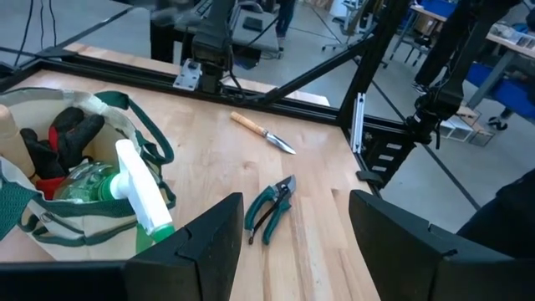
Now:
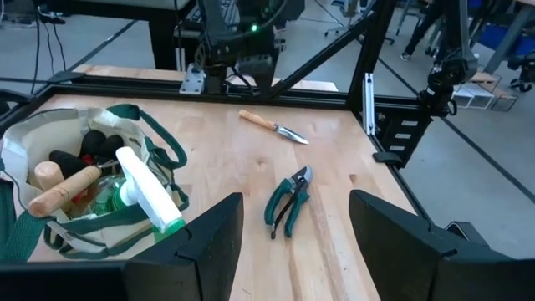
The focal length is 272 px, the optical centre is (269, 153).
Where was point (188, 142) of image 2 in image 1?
[175, 137]
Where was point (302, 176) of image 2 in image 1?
[285, 185]
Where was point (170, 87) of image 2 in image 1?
[164, 79]
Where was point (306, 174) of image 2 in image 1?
[290, 183]
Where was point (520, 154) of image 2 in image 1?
[491, 188]
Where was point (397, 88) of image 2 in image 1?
[386, 111]
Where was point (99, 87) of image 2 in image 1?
[91, 69]
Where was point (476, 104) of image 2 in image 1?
[456, 135]
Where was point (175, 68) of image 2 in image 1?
[172, 61]
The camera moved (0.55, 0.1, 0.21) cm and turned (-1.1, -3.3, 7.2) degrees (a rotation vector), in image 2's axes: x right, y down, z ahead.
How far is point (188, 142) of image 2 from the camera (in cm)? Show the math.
Match in image 1: (175, 137)
Lens distortion: small
With the camera's turn undone = (175, 137) rotated by (1.1, 3.3, -7.2) degrees = (191, 143)
Parallax in x = 191 − 188 = 3 px, too small to triangulate
Depth ≈ 52.6 cm
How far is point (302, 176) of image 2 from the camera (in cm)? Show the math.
Match in image 1: (285, 185)
Lens distortion: small
With the camera's turn undone = (285, 185) rotated by (1.1, 3.3, -7.2) degrees = (304, 177)
Parallax in x = 304 − 302 = 2 px, too small to triangulate
Depth ≈ 45.8 cm
